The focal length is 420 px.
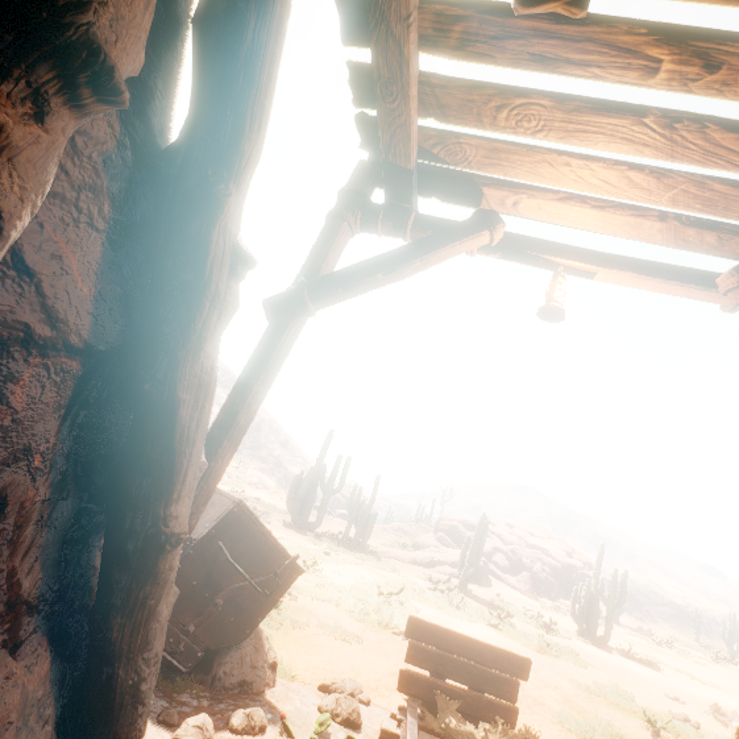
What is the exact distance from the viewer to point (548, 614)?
2061 centimetres

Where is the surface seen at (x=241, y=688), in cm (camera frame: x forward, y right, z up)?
(352, -107, -270)

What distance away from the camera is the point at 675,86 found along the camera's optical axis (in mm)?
2484

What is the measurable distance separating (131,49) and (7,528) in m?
1.79

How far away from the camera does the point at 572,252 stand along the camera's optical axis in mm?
3709

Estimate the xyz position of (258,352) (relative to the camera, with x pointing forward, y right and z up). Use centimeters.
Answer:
(361, -93, 14)

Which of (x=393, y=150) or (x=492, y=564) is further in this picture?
(x=492, y=564)

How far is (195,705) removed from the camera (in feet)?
10.0

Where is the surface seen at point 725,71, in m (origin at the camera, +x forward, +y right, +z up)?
(2.34, 1.99, 1.66)

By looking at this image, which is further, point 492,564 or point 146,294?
point 492,564

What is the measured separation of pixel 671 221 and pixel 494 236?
1381mm

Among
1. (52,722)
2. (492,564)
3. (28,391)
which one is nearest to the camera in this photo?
(28,391)

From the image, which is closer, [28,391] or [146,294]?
[28,391]

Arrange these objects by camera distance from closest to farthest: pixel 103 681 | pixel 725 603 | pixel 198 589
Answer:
1. pixel 103 681
2. pixel 198 589
3. pixel 725 603

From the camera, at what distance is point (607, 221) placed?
354 cm

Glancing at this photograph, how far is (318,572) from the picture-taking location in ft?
39.0

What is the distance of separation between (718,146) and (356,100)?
8.30 feet

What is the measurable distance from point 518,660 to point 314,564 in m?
9.31

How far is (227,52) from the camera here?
1.87m

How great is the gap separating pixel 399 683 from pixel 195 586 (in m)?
2.09

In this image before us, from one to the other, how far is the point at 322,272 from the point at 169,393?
214 centimetres

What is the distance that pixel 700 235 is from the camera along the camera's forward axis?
3352mm

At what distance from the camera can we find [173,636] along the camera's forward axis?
10.7ft
